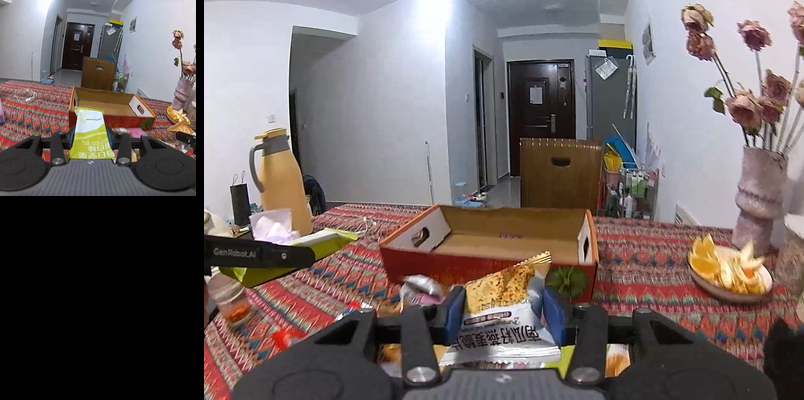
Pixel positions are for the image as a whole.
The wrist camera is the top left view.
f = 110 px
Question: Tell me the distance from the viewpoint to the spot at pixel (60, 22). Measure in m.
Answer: I'd say 3.266 metres.

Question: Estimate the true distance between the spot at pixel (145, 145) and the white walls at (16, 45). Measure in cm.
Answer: Approximately 327.9 centimetres.

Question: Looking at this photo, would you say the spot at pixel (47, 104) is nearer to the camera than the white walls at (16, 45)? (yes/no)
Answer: Yes.

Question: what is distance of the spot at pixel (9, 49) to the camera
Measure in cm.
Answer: Somewhere near 212.4 centimetres.

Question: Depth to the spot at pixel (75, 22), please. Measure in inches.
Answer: Roughly 151.3 inches.

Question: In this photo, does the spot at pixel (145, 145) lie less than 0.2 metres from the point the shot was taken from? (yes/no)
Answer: Yes.

